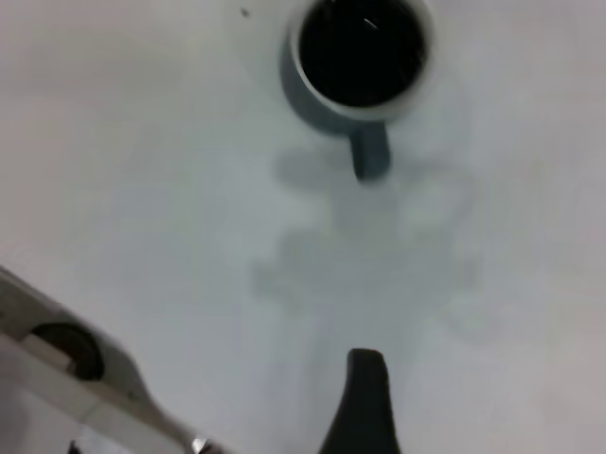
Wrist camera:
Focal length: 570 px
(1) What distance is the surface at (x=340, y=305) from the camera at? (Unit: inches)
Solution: roughly 17.0 inches
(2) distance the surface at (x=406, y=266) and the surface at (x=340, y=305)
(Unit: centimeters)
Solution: roughly 5.8 centimeters
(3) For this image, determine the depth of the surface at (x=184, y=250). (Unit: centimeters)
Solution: roughly 42.1 centimeters
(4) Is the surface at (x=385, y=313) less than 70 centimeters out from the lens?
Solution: yep
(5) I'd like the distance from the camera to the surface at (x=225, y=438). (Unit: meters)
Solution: roughly 0.436 meters
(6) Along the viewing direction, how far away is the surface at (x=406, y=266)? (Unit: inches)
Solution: roughly 17.0 inches
